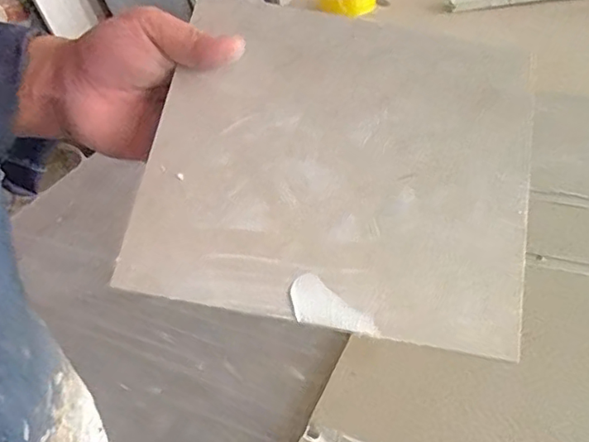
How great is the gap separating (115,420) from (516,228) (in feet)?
1.372

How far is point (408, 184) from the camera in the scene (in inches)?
12.99

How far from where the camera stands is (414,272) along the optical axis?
311mm

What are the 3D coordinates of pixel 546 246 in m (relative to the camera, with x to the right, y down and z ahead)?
(0.278, 0.028, 0.602)

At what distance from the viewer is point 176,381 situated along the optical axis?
0.565m

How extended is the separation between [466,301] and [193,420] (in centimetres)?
32.5

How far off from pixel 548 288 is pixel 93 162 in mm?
666

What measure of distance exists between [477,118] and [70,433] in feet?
1.108

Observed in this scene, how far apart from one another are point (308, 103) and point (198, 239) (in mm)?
108

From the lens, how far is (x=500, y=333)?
0.296m

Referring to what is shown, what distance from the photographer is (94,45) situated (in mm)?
344

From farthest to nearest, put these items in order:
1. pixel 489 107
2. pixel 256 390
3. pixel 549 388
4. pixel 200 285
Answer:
1. pixel 256 390
2. pixel 549 388
3. pixel 489 107
4. pixel 200 285

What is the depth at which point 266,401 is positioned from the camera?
0.530 metres

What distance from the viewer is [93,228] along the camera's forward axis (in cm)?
79.7

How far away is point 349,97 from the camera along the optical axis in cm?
34.5

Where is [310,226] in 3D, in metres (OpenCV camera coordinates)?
(0.009, 0.003, 0.320)

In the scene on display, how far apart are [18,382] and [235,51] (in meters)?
0.222

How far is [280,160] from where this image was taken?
1.095 feet

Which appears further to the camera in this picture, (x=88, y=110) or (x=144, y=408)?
(x=144, y=408)

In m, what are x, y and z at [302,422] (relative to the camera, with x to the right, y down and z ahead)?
(0.007, 0.182, 0.503)

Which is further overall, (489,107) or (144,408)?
(144,408)

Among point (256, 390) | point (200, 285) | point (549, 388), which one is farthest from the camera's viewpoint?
point (256, 390)

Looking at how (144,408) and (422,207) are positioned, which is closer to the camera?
(422,207)
